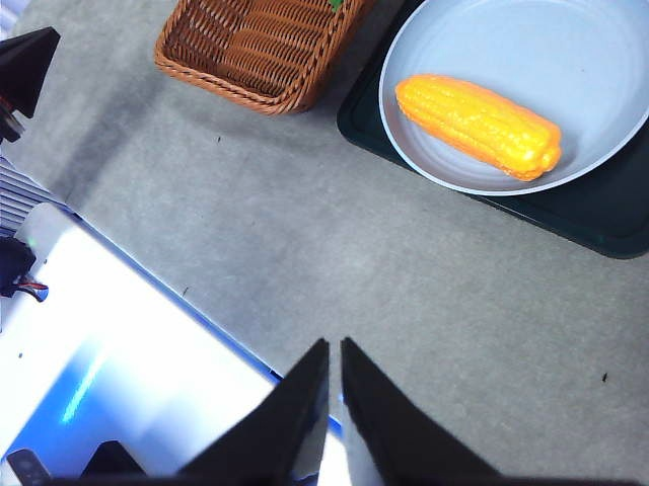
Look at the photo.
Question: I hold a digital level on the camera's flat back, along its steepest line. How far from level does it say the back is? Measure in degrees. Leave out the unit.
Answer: 29

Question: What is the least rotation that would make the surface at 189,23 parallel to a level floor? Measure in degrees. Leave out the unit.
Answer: 70

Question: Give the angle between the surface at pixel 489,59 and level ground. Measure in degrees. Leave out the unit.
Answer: 4

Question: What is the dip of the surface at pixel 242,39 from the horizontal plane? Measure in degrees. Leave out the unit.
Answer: 3

